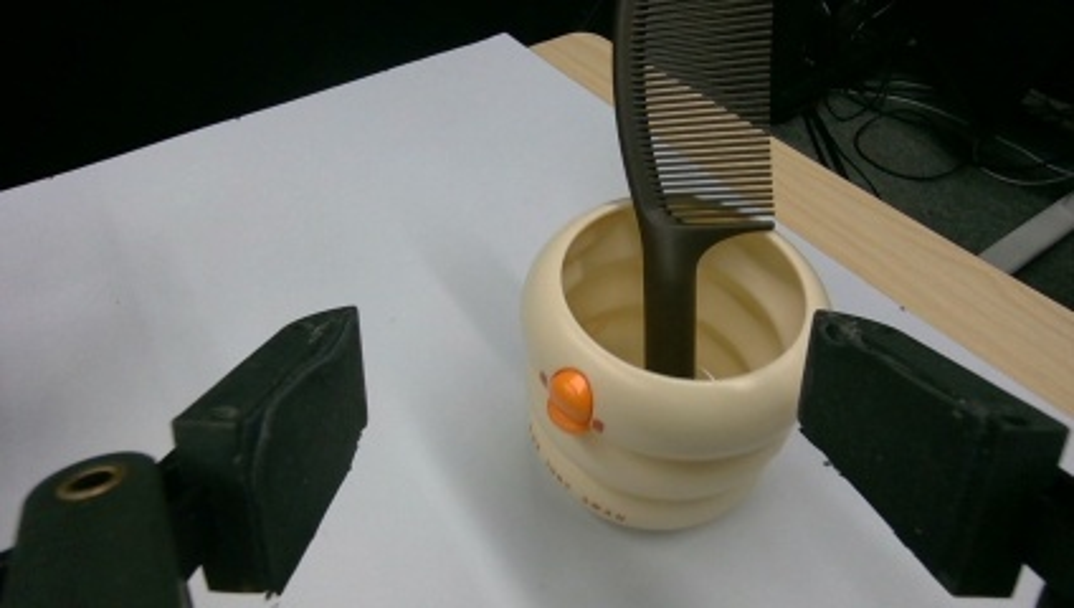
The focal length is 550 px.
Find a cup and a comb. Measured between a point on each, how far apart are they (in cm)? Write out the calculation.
Cup: pixel (657, 444), depth ≈ 16.1 cm
Comb: pixel (692, 62), depth ≈ 18.2 cm
Gap in the image plane ≈ 12.3 cm
Depth gap = 18.2 - 16.1 = 2.1 cm
Distance = √(gap in the image plane² + depth gap²) = √(12.3² + 2.1²) = 12.5 cm
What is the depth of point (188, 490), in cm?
6.2
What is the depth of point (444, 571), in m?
0.214
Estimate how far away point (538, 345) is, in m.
0.174
